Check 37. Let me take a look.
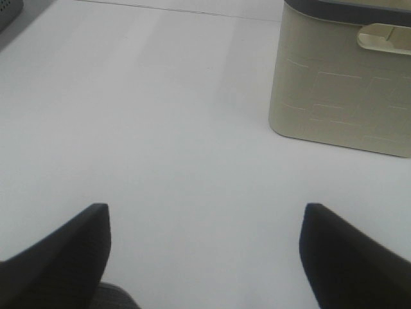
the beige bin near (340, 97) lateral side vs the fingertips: right
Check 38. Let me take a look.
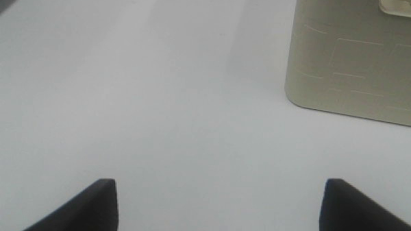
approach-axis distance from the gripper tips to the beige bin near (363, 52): 270 mm
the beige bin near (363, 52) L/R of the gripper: right
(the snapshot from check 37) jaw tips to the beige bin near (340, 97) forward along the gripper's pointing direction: 281 mm
